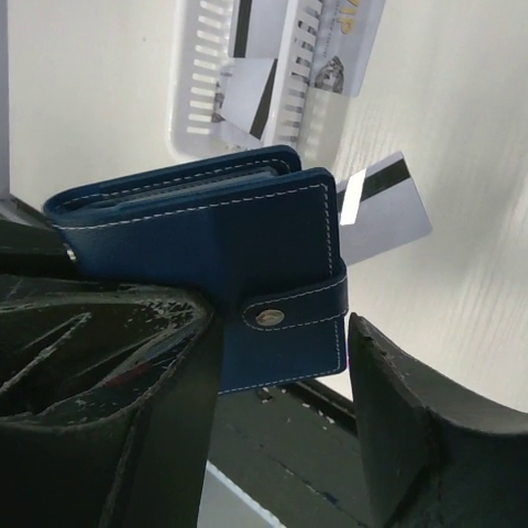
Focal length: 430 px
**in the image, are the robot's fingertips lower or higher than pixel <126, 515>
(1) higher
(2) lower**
(1) higher

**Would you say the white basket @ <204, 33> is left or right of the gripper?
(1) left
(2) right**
(1) left

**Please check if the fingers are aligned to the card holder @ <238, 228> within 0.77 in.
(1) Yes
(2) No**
(2) No

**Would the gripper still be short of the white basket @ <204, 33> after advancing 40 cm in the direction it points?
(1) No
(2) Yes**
(1) No

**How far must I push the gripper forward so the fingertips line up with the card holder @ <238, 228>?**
0.2 in.

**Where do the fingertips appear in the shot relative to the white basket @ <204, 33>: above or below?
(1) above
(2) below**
(2) below

